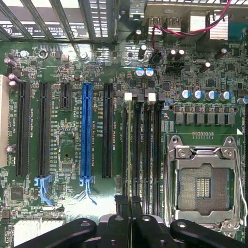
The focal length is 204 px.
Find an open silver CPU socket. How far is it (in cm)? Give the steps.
Pixel: (203, 186)
Edge pixels: (165, 185), (242, 186)
Apparent size = √((242 - 165)² + (186 - 185)²) = 77 px
Actual size ≈ 7.7 cm
Distance = focal length × actual size / apparent size = 204 × 7.7 / 77 = 20.4 cm
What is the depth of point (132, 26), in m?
0.196
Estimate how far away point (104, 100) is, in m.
0.201
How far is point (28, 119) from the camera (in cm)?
19.9
